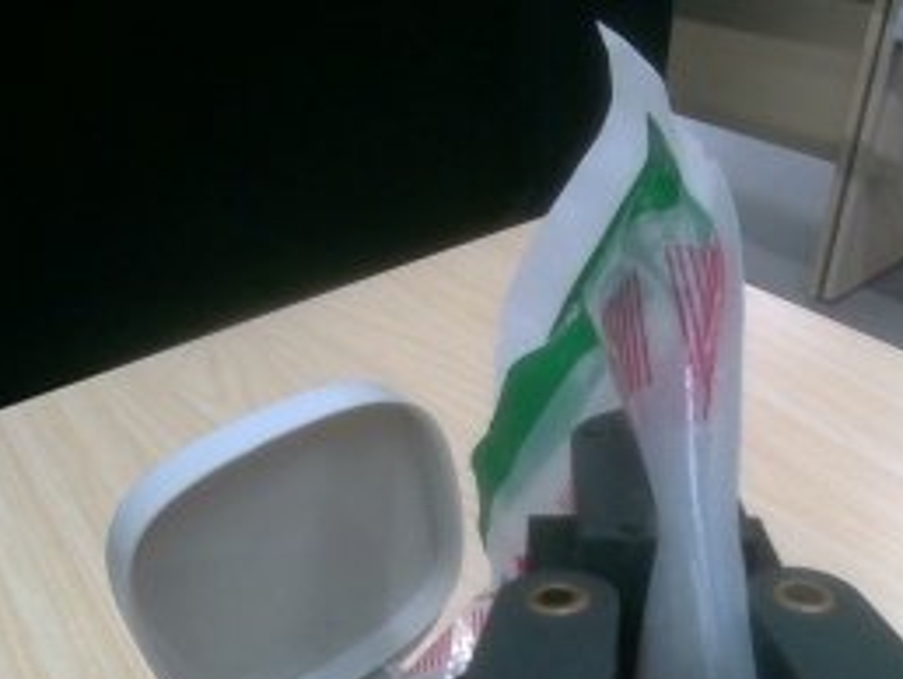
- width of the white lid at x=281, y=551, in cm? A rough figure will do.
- 7 cm.
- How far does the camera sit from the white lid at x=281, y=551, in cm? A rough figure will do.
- 16 cm.
